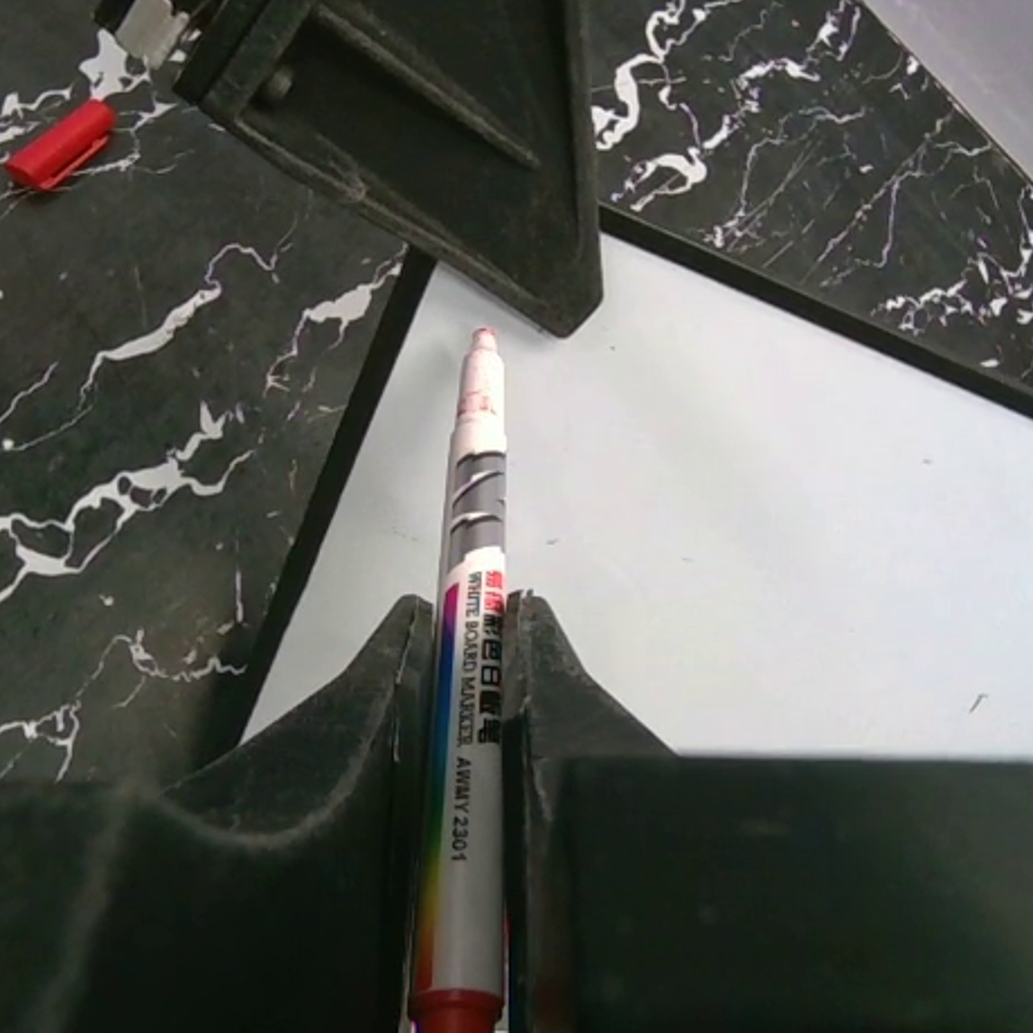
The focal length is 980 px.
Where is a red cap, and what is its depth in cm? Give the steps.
Location: (66, 145)
Opposite edges: (16, 184), (113, 111)
Span in the image = √((113 - 16)² + (184 - 111)²) = 121 px
Actual span ≈ 4.4 cm
Distance from the camera = focal length · actual span / span in the image = 980 · 4.4 / 121 = 35.6 cm
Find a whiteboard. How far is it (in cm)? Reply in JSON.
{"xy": [860, 561], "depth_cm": 23.8}
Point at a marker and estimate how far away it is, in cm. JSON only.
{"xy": [457, 914], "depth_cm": 10.6}
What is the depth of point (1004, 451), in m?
0.22
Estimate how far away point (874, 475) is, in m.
0.22
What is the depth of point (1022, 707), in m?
0.27
